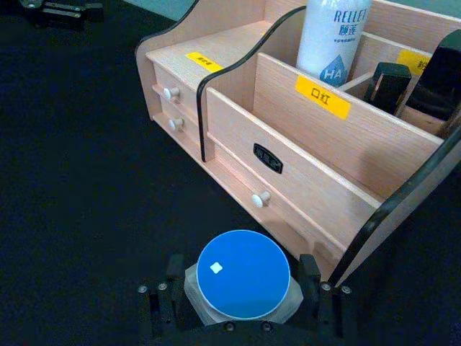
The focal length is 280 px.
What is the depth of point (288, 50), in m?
0.273
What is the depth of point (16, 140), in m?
0.329
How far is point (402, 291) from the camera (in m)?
0.206
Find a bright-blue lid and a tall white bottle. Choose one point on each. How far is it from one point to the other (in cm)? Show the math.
Bright-blue lid: pixel (243, 275), depth ≈ 15.6 cm
Tall white bottle: pixel (333, 21), depth ≈ 19.6 cm
Gap in the image plane ≈ 17.5 cm
Depth gap = 19.6 − 15.6 = 4.0 cm
Distance = √(gap in the image plane² + depth gap²) = √(17.5² + 4.0²) = 18.0 cm
